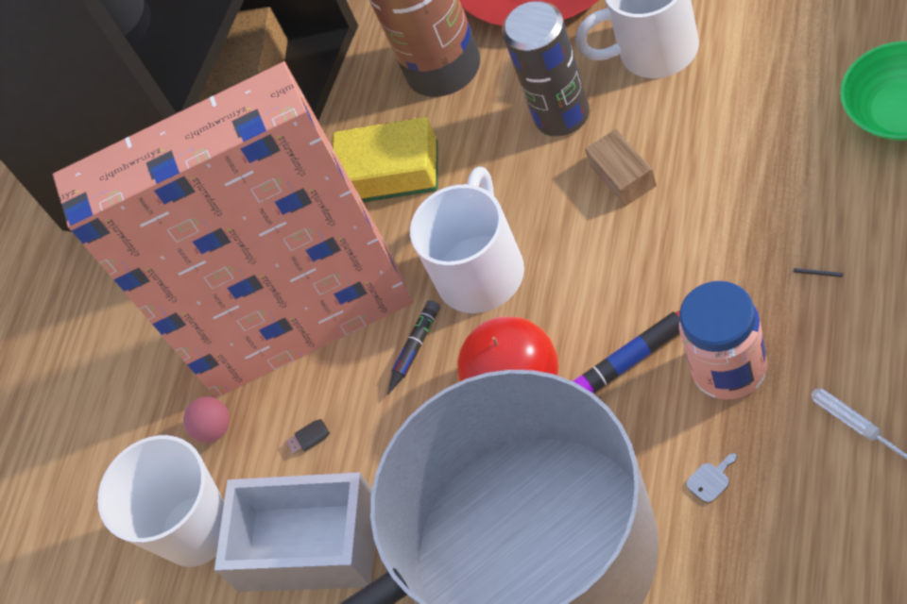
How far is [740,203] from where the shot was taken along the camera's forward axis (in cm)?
132.6

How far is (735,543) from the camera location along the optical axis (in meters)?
1.174

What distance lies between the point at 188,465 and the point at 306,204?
24.5 cm

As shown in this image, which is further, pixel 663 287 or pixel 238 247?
pixel 663 287

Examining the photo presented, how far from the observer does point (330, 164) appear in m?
1.182

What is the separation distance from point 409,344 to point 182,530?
0.253m

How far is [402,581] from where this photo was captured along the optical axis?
3.631ft

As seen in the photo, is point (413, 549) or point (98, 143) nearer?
point (413, 549)

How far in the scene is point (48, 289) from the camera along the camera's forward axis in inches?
58.30

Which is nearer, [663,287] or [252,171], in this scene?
[252,171]

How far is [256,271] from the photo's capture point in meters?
1.249

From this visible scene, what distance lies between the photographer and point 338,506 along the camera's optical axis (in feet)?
4.186

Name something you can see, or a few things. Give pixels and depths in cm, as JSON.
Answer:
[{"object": "sponge", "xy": [389, 159], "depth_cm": 140.2}, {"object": "cup", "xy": [162, 499], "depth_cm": 130.2}]

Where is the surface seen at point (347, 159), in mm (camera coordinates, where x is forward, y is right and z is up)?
(1414, -97, 130)

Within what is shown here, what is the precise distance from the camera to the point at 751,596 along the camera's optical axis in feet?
3.773

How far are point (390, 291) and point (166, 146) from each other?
269 mm

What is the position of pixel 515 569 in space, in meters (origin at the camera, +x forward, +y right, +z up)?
(1.206, 0.048, -0.209)

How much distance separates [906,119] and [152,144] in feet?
2.088
